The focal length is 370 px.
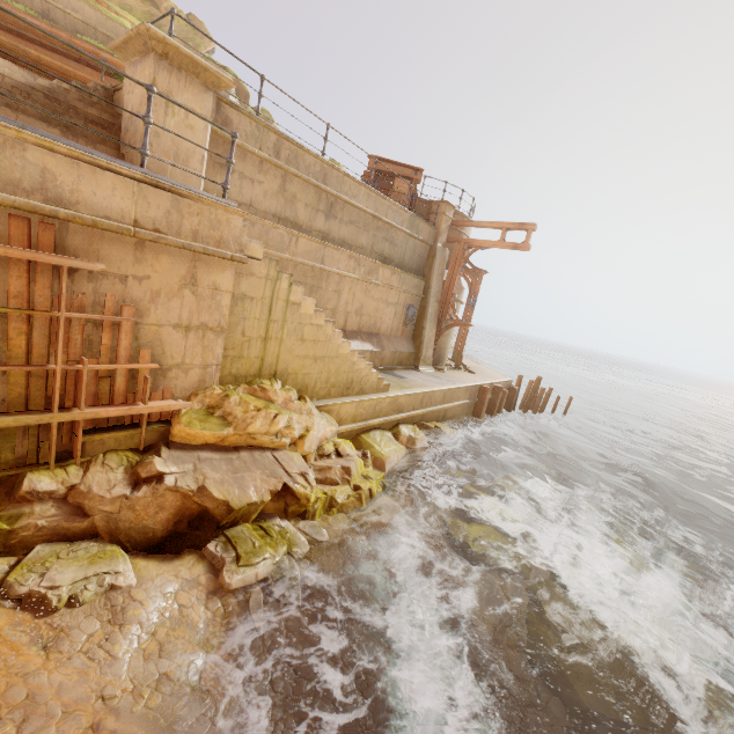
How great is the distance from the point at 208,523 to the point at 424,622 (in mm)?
3415

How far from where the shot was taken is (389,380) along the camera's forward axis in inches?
494

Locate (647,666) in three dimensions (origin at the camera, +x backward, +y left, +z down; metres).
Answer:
(-5.49, -4.16, 4.43)

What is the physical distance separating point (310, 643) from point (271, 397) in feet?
12.7

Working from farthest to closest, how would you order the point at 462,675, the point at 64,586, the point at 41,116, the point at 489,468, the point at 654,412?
the point at 654,412 → the point at 489,468 → the point at 41,116 → the point at 462,675 → the point at 64,586

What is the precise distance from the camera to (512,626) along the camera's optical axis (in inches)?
225

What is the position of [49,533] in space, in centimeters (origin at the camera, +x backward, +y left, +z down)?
(-429, 368, 192)

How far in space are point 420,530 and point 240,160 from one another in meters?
8.95

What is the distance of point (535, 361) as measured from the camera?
72082 millimetres

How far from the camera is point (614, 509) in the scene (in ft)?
39.9

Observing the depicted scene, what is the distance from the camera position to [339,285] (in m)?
11.7

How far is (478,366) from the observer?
72.9 feet

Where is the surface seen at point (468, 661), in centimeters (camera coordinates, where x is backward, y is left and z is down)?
(-497, -136, 396)

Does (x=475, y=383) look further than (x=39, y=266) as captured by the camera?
Yes

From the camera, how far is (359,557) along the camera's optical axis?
6.15m

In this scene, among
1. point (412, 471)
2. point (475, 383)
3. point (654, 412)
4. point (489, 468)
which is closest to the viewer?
point (412, 471)

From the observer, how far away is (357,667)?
455 centimetres

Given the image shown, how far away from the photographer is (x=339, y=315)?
12128 millimetres

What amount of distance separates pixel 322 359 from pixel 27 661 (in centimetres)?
600

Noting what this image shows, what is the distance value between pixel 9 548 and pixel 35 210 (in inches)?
145

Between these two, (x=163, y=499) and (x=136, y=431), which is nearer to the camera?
(x=163, y=499)

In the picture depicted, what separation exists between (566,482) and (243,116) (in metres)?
15.1

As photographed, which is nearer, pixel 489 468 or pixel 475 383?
pixel 489 468
